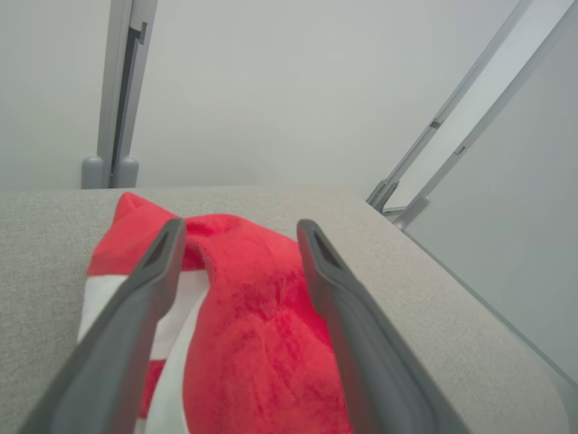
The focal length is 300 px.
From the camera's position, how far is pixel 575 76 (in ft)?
3.105

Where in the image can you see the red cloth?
(239, 313)

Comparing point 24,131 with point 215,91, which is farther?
point 215,91

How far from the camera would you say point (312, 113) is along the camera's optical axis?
0.789 meters

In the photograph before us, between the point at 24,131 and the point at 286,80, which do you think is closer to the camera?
the point at 24,131

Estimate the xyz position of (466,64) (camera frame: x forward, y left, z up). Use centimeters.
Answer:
(103.2, -59.2, 51.1)

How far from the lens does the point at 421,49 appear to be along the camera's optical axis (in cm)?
85.3

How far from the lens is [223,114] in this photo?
637 mm

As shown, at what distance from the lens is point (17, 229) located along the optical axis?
23.4 cm

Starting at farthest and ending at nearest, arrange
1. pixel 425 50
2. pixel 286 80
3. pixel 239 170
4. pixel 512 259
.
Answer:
1. pixel 512 259
2. pixel 425 50
3. pixel 239 170
4. pixel 286 80

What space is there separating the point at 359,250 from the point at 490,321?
0.237m

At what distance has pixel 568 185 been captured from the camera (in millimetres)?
993

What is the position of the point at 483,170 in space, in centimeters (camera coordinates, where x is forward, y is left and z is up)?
(114.4, -70.0, 16.8)

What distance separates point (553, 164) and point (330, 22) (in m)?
0.873

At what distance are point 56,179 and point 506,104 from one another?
53.40 inches

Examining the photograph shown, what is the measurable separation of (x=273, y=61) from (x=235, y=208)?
38.8 cm

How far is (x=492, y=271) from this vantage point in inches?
45.95

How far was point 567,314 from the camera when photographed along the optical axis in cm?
103.8
